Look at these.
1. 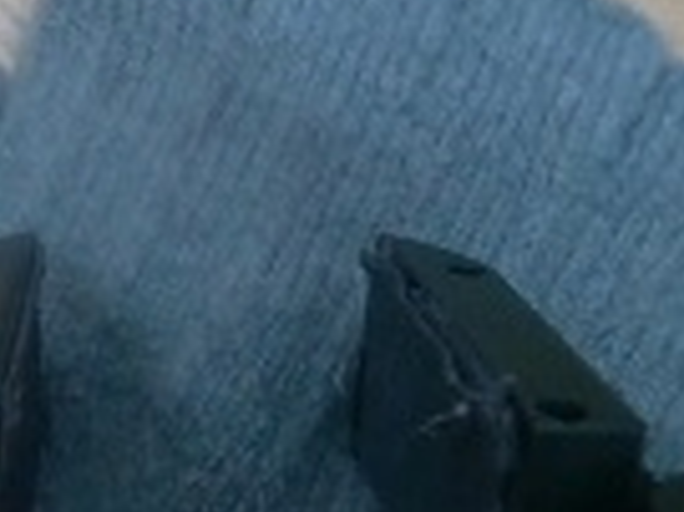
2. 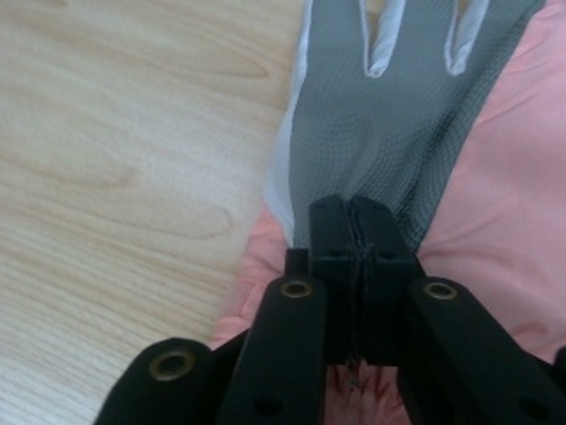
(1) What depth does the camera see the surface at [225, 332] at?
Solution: About 10.1 cm.
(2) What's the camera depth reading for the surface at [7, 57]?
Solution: About 16.6 cm.
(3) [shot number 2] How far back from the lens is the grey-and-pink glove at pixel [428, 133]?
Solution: About 11.9 cm.
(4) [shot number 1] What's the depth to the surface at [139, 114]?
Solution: About 10.7 cm.
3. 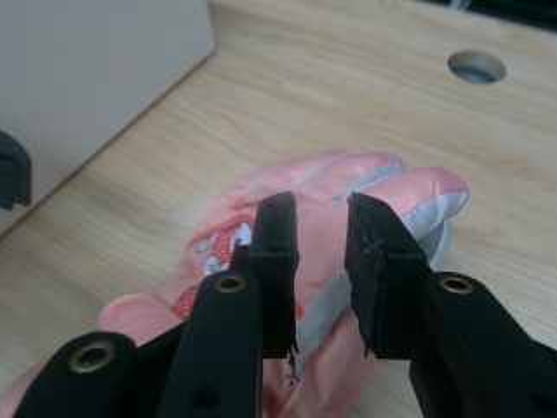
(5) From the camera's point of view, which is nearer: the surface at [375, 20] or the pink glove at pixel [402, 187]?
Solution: The pink glove at pixel [402, 187].
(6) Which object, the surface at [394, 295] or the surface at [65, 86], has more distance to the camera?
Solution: The surface at [65, 86].
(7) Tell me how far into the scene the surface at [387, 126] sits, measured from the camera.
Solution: About 29.7 cm.
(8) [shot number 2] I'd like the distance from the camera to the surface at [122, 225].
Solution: About 13.8 cm.
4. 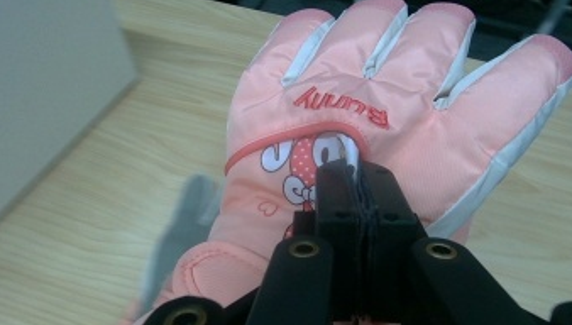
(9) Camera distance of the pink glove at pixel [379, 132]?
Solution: About 11.5 cm.
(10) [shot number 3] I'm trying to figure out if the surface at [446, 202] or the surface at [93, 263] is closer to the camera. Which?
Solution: The surface at [446, 202].
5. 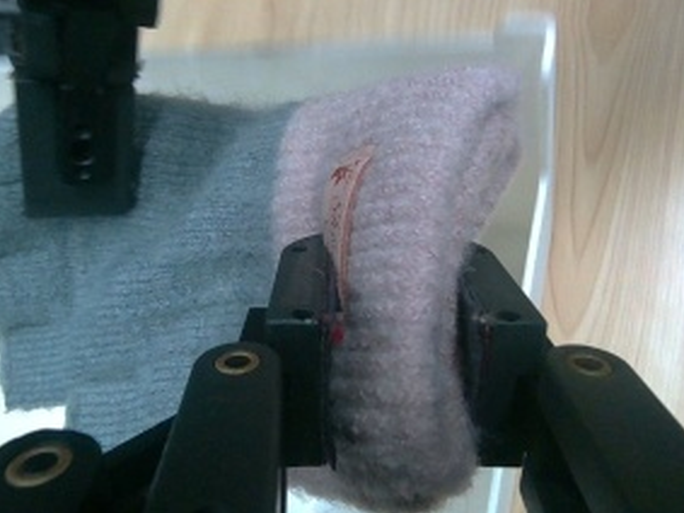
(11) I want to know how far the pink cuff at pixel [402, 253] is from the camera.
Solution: About 8.9 cm.
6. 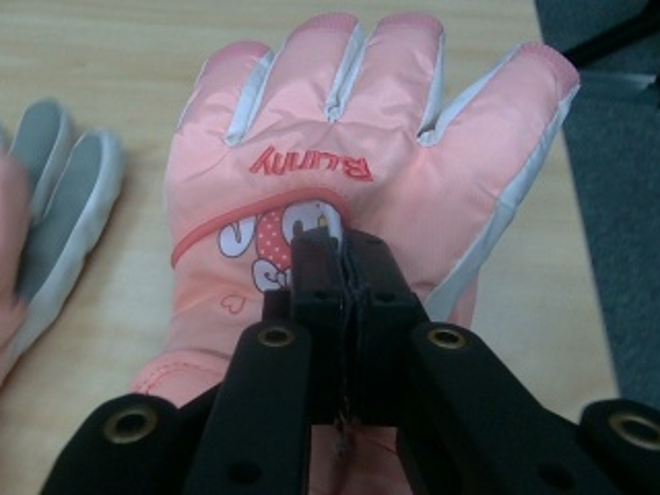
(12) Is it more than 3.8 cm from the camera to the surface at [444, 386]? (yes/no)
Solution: Yes.
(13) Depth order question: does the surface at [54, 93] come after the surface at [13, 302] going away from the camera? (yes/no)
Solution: Yes.
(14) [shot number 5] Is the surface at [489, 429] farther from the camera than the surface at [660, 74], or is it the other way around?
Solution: The surface at [660, 74].
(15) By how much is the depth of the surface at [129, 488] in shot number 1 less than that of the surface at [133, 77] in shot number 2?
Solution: 6.8 cm.
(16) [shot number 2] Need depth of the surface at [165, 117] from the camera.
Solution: About 15.3 cm.
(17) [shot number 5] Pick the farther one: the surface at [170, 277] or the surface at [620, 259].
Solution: The surface at [620, 259].
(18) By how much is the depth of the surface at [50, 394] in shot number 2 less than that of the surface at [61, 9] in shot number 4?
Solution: 17.7 cm.
